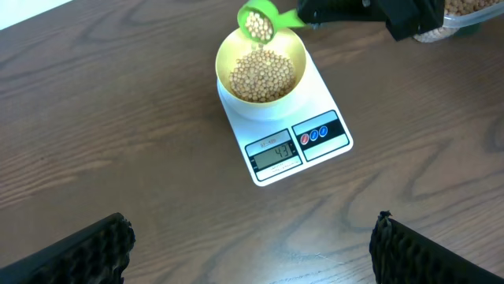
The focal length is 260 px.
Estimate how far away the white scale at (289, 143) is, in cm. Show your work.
Real size ~ 15.1 cm
Opposite edges: (235, 137), (331, 97)
Size in the image = sqrt((331 - 235)**2 + (137 - 97)**2) = 104 px
Distance from the camera = focal length * real size / size in the image = 260 * 15.1 / 104 = 37.8 cm
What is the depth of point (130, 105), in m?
0.42
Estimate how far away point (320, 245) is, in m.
0.34
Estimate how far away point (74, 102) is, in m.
0.43
